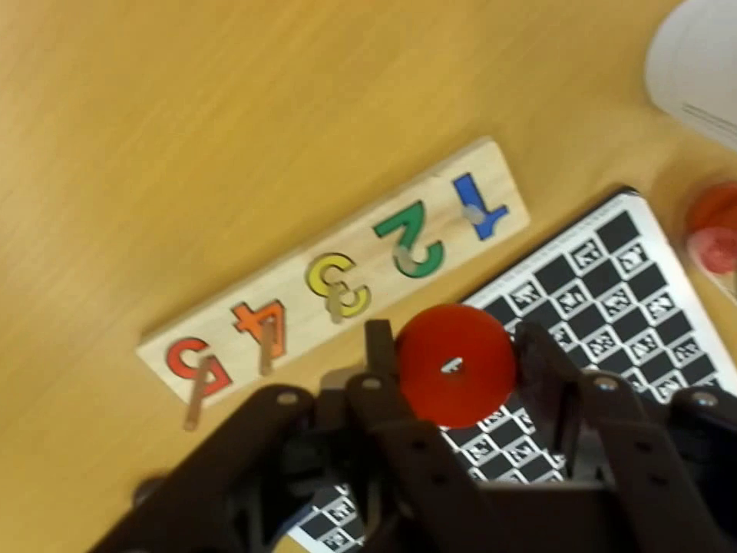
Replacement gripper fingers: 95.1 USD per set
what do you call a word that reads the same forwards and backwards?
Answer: It's called a palindrome.
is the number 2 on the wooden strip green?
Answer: yes, it's green
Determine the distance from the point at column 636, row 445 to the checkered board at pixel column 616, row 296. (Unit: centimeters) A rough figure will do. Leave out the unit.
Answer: 25
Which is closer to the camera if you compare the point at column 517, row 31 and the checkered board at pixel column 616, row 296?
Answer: point at column 517, row 31
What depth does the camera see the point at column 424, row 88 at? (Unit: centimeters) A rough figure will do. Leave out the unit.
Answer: 27
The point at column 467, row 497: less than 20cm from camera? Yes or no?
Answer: yes
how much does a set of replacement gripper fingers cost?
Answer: A set costs 95.1 USD.
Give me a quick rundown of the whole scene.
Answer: A dark gripper reaches in from the bottom with a round red object between its fingers. Below it on the table are a wooden strip with colored numbers 1 to 5 and pegs, plus a black-and-white checkered board with marker patterns. A white object and something red and rounded are partly visible at the right edge.
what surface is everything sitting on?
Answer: a light wood-toned tabletop
